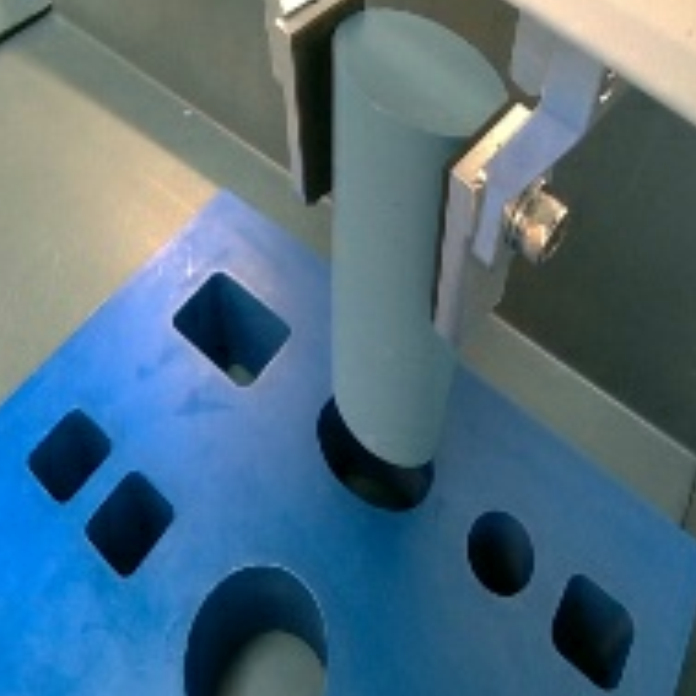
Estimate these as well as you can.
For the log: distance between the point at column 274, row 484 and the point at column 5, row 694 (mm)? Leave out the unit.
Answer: 90
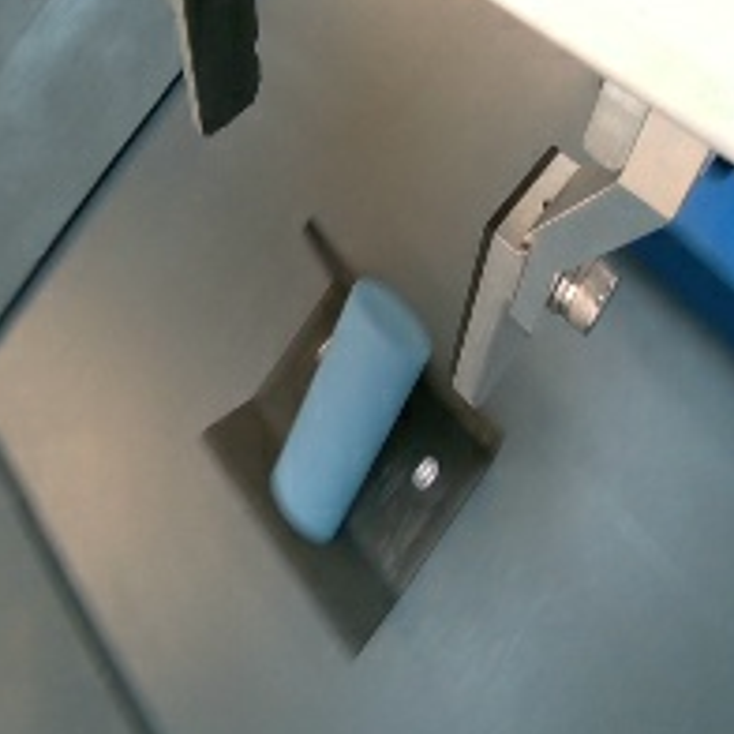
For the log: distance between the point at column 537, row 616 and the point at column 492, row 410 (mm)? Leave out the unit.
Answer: 82
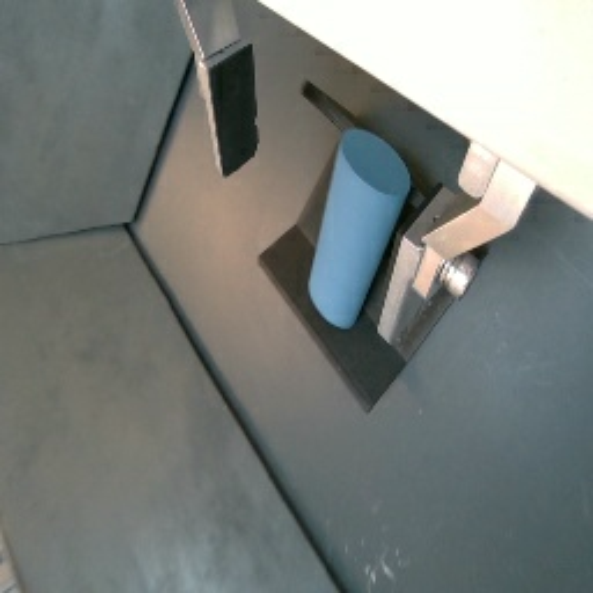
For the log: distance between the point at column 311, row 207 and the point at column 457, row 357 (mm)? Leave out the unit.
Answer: 136
